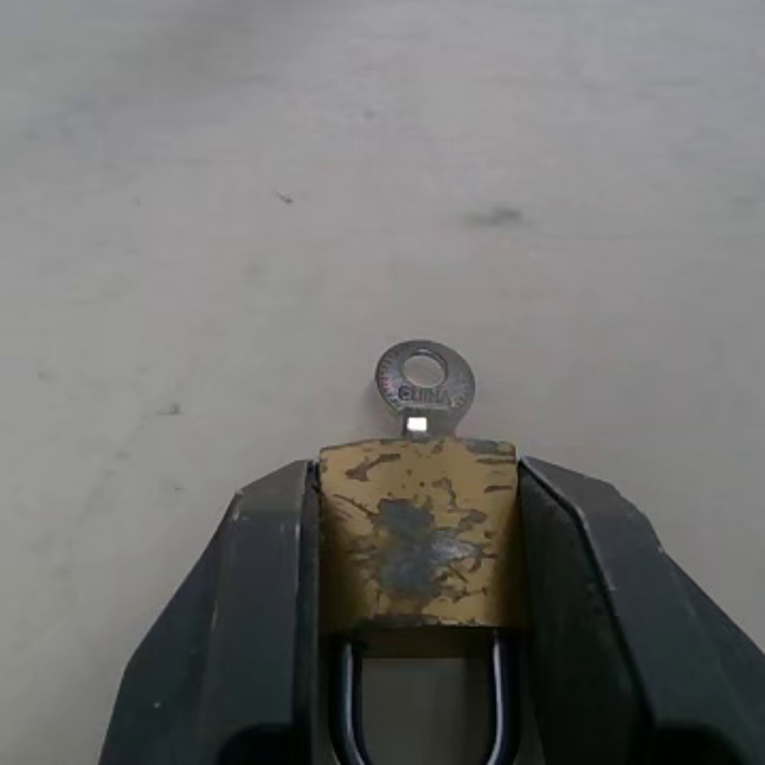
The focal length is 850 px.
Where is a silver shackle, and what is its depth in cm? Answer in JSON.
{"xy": [420, 753], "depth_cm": 8.7}
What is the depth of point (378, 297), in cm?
12.2
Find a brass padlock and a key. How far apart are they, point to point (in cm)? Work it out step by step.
Brass padlock: at (420, 538), depth ≈ 8.9 cm
Key: at (425, 386), depth ≈ 11.0 cm
Offset in the image plane ≈ 1.8 cm
Depth offset = 11.0 − 8.9 = 2.1 cm
Total distance = √(offset in the image plane² + depth offset²) = √(1.8² + 2.1²) = 2.8 cm
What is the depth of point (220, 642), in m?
0.066
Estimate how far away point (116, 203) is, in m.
0.134
